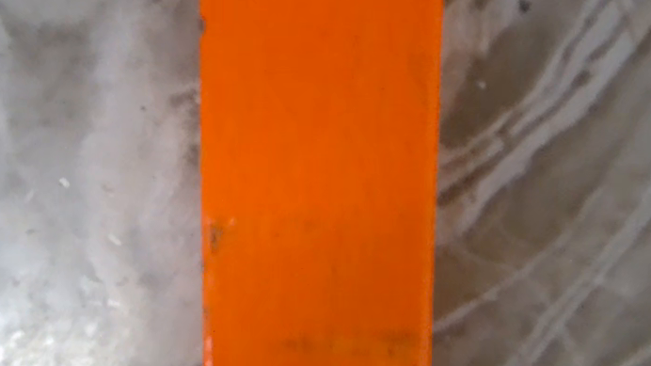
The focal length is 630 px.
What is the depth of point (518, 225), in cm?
9.3
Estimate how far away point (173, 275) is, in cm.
9.3
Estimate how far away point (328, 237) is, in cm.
7.8
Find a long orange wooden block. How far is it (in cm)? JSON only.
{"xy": [319, 18], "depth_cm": 7.5}
